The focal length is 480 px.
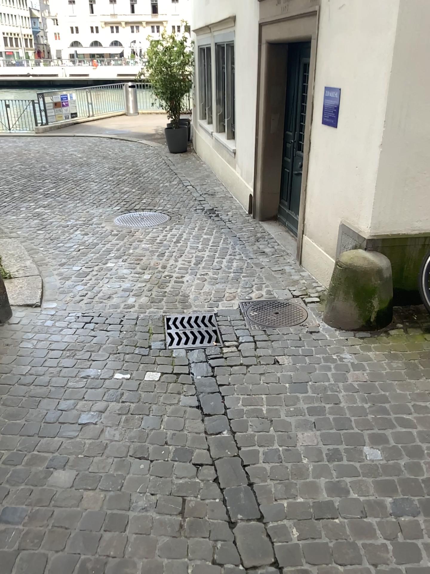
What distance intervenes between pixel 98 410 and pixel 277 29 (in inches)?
148

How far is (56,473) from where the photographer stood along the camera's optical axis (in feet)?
6.71

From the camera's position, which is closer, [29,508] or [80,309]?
[29,508]

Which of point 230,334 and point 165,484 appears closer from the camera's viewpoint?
point 165,484

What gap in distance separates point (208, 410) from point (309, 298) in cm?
166

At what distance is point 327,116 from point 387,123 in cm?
75

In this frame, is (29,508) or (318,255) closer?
(29,508)

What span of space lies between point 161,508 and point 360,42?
2963 mm

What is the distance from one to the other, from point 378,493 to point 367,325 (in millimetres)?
1516

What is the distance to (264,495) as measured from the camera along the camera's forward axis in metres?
1.96

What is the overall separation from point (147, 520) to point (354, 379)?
4.59 feet

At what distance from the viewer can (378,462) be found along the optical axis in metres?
2.07

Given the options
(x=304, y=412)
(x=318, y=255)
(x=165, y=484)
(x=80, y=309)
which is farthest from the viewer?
(x=318, y=255)

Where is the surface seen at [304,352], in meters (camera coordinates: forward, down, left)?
(3.04, 0.45, -0.58)

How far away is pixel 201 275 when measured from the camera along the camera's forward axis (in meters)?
4.32

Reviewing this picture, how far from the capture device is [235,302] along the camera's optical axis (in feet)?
12.5

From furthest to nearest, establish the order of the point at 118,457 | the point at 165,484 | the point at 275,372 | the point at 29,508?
the point at 275,372 > the point at 118,457 > the point at 165,484 > the point at 29,508

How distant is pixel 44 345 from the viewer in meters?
3.12

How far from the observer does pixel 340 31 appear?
3.34 metres

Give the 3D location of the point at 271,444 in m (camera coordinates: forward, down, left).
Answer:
(2.24, 0.77, -0.27)

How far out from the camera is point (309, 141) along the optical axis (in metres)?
3.97

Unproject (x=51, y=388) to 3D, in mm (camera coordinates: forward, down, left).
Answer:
(2662, 598, 908)

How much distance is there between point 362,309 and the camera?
3.22 metres
